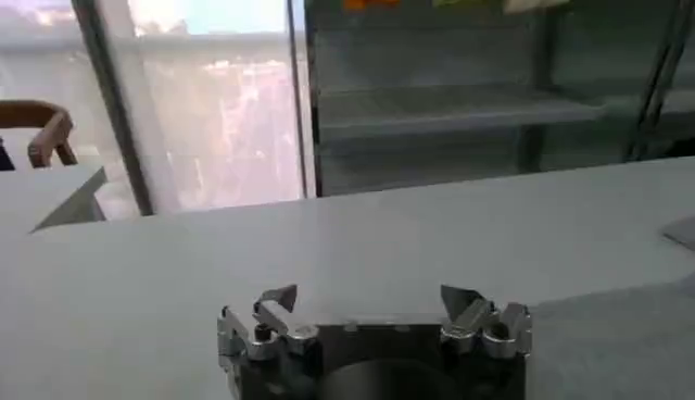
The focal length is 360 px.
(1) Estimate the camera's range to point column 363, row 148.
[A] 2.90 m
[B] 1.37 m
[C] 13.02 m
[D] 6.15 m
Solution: B
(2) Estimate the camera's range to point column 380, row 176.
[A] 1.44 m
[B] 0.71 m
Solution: A
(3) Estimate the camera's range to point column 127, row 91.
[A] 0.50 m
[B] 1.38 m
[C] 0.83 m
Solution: B
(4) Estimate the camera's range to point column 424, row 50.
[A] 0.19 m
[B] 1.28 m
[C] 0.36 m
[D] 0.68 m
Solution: B
